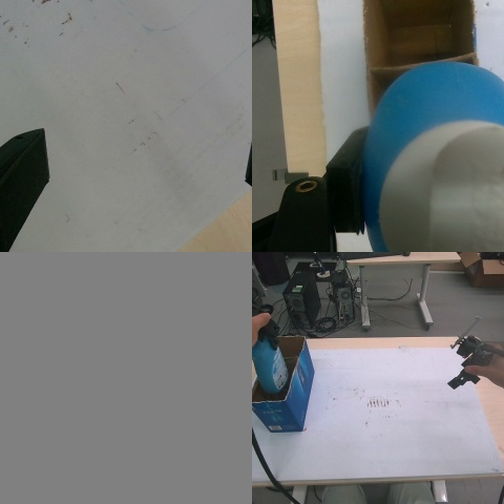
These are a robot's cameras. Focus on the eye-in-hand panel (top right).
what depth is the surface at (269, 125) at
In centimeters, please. 122.0cm
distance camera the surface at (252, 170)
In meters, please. 1.252m
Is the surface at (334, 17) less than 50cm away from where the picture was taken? yep
